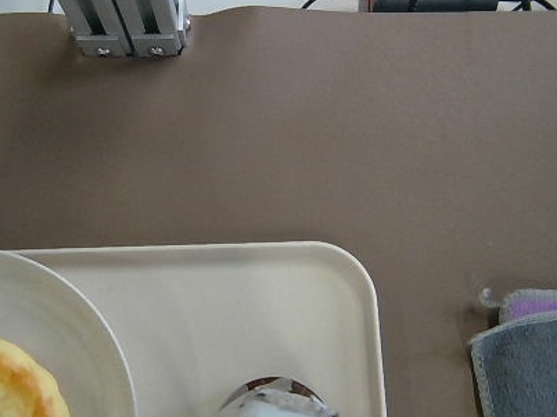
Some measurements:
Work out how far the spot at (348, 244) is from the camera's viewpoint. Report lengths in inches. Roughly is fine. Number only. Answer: 15
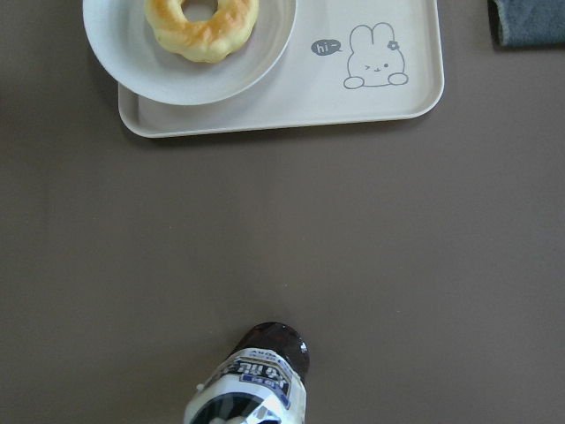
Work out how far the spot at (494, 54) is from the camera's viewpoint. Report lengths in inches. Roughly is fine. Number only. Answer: 15
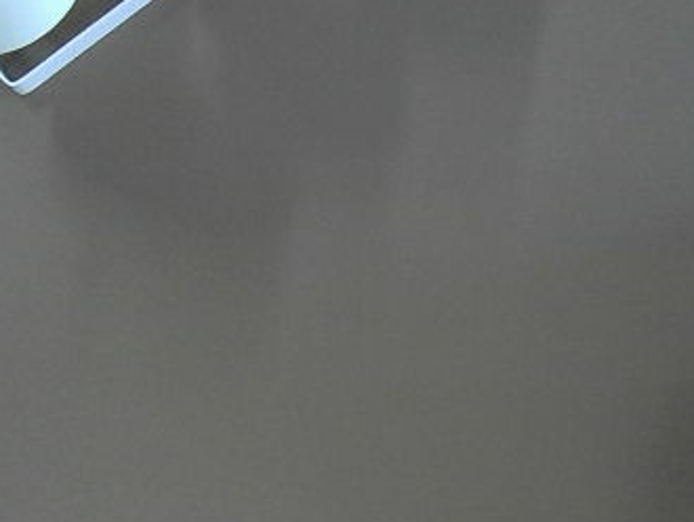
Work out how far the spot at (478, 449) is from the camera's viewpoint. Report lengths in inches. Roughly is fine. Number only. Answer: 17
